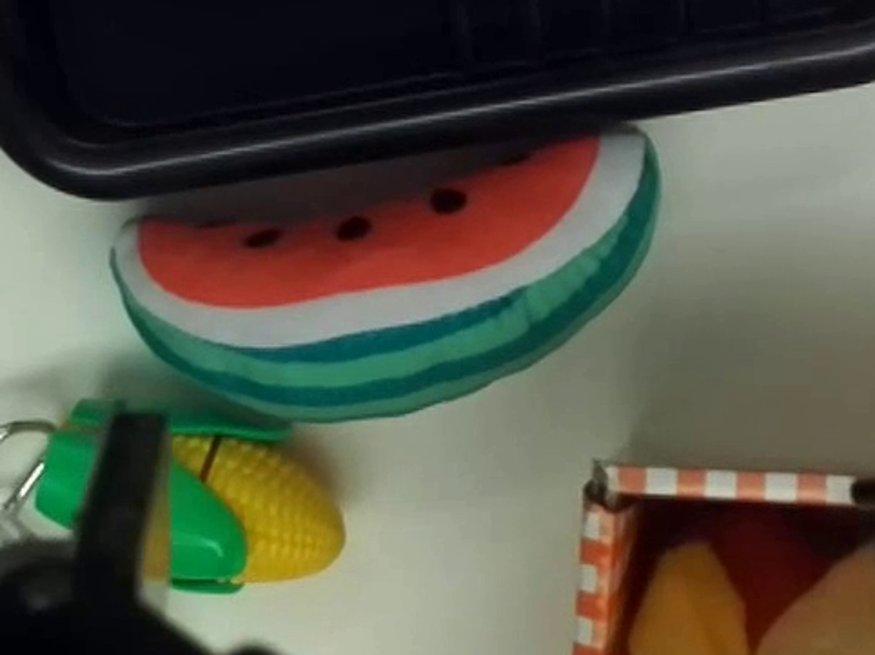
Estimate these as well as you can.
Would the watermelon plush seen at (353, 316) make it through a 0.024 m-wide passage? nope
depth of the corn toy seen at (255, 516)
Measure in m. Depth: 0.331 m.
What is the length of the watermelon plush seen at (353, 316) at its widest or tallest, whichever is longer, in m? 0.121 m or so.
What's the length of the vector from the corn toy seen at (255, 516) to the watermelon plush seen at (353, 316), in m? Straight line: 0.066 m.
